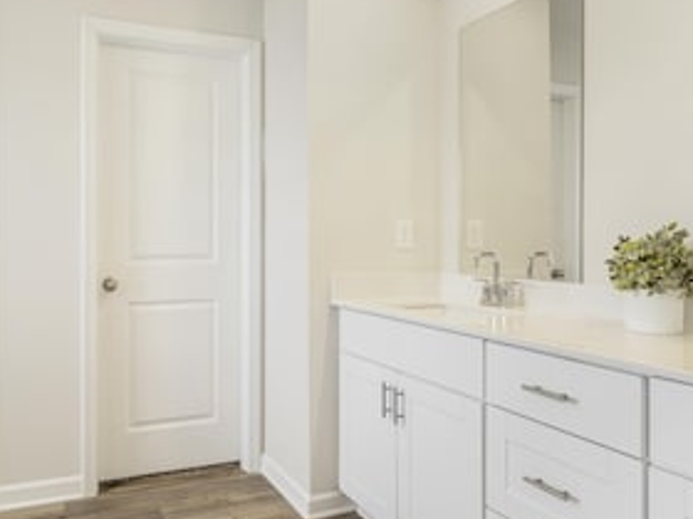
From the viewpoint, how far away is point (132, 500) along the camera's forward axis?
2404 mm

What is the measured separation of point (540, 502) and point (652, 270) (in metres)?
0.70

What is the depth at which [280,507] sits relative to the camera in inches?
95.8

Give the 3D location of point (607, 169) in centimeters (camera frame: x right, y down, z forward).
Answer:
(83, -30, 204)

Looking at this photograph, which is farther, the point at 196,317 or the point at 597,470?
the point at 196,317

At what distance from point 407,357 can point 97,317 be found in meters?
1.43

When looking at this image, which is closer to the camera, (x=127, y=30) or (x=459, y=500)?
(x=459, y=500)

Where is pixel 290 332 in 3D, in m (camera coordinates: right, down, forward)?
(-0.28, 0.32, 2.52)

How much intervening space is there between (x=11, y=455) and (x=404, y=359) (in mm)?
1716

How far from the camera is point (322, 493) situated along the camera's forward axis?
7.88 ft

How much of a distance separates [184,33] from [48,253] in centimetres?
120

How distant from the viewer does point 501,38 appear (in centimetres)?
239

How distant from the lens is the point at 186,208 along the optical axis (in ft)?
8.95

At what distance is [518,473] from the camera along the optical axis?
1.61m

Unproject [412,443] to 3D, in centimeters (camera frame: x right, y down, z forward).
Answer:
(20, 63, 199)

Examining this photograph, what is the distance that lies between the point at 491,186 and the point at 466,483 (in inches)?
47.6

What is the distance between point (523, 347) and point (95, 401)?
1845 mm

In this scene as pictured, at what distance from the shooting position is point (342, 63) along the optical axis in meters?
2.42

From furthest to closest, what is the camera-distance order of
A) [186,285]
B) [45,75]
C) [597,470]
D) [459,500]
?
[186,285] > [45,75] > [459,500] > [597,470]

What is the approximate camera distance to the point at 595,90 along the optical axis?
2065 millimetres

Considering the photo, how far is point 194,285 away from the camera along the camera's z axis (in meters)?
2.75

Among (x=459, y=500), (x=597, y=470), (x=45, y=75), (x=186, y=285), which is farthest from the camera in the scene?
(x=186, y=285)
